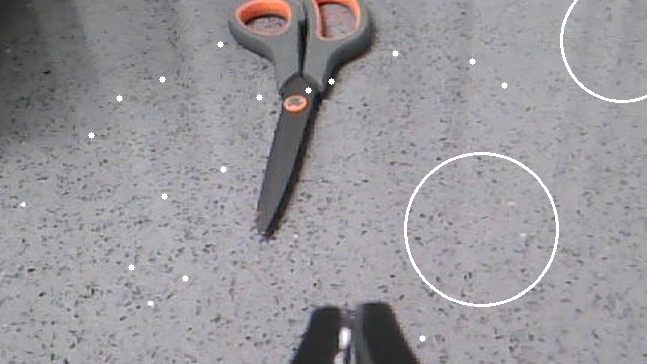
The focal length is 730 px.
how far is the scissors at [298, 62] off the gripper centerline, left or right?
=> left by 0.024 m
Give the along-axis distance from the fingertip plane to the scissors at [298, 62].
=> approximately 0.266 m
